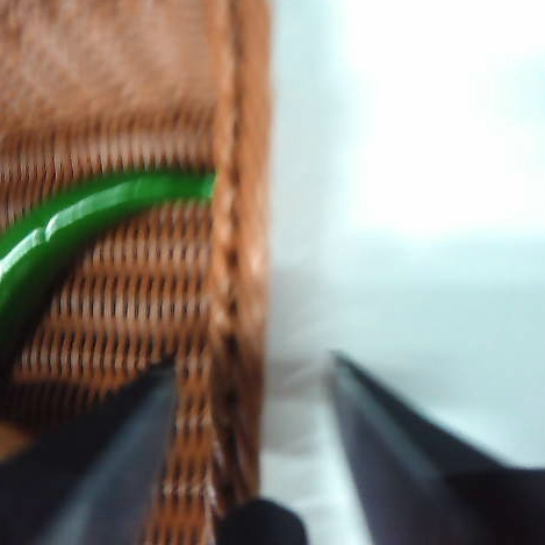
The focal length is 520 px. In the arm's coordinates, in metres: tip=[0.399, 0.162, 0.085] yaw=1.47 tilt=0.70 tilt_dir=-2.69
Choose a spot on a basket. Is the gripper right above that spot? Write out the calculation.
Basket: at (16, 92)
Going straight down, the gripper lands at: (259, 365)
Error right in the image ≈ -0.116 m
Error up in the image ≈ 0.111 m
Image right, in the arm's axes = (cos(yaw), sin(yaw)) = (cos(1.47), sin(1.47)) = (0.101, 0.995)
Image up, in the arm's axes = (-sin(yaw), cos(yaw)) = (-0.995, 0.101)
Move = error right * image right + error up * image up = -0.116 * (0.101, 0.995) + 0.111 * (-0.995, 0.101) = (-0.122, -0.104) m
New position = tip + move = (0.399, 0.162) + (-0.122, -0.104) = (0.277, 0.058) m
Distance to move = sqrt((-0.122)^2 + (-0.104)^2) = 0.160 m
Lined up (within 0.02 m)? 0.160 >= 0.02, so no
